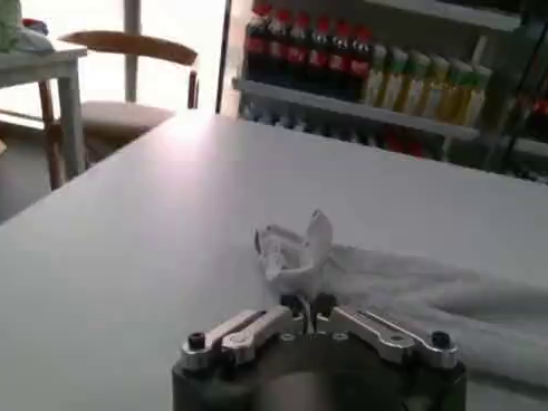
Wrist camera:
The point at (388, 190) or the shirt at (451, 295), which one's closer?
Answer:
the shirt at (451, 295)
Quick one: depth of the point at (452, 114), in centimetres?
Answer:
about 128.5 cm
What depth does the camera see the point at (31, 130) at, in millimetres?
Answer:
about 2264 mm
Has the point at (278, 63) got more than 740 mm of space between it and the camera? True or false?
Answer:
true
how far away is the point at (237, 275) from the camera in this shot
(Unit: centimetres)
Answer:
about 26.2 cm
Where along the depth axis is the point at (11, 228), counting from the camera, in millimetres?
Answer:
about 265 mm
